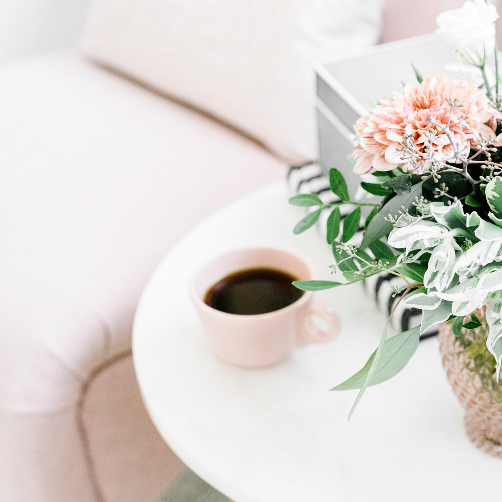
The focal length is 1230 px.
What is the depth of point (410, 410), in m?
1.108
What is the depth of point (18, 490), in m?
1.342
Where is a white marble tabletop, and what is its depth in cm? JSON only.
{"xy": [395, 419], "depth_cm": 110.0}
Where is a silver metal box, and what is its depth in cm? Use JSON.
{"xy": [372, 86], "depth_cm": 117.5}
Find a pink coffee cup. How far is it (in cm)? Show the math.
Pixel: (262, 326)
Endpoints: (190, 289), (336, 335)
Size in the image = sqrt((336 - 190)^2 + (335 - 289)^2) = 153 px
Real size: about 13.9 cm
Depth = focal length * real size / size in the image = 1230 * 13.9 / 153 = 111.7 cm
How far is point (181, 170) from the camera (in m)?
1.520
